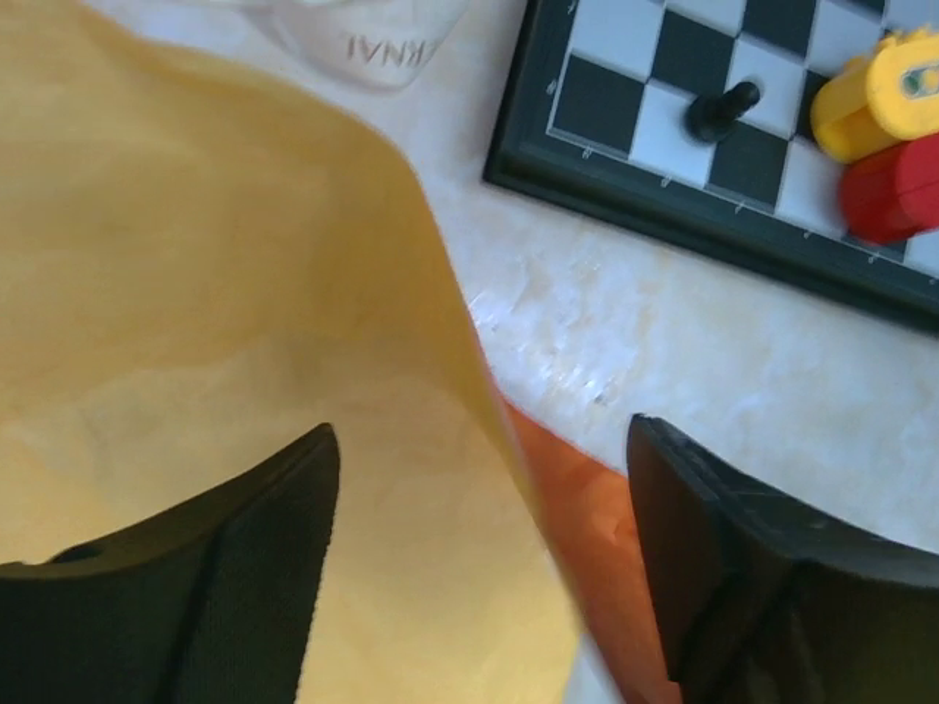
From the spot where the gripper fingertips meet, where is the black pawn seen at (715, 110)? I want three numbers in metres, along the camera axes x right, y down, z forward.
(0.092, -0.118, 0.108)
I'm trying to figure out where the yellow toy is compared to the tips of the gripper fingers. Can you give me x, y, z in metres? The axes follow the camera: x right, y down, z forward.
(0.169, -0.124, 0.103)
